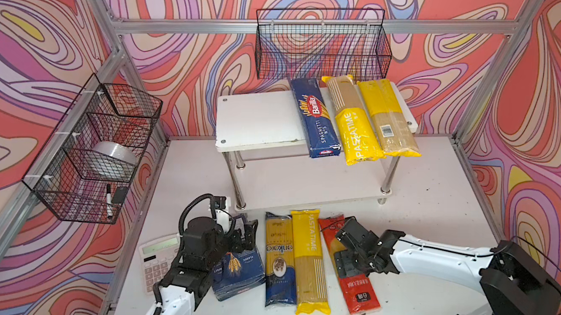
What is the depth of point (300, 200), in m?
0.98
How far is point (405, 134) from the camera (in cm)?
72.3
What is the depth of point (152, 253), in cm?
89.2
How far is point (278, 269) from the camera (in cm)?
86.8
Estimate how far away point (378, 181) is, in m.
1.02
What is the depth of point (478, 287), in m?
0.49
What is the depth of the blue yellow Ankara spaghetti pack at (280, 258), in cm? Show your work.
Opposite edges: (280, 214), (280, 303)
Physical size: about 26.5 cm
Size in pixels = 303 - 214 = 89 px
Focal length: about 310 px
Depth = focal length * physical size / size in pixels = 310 * 26.5 / 89 = 92.3 cm
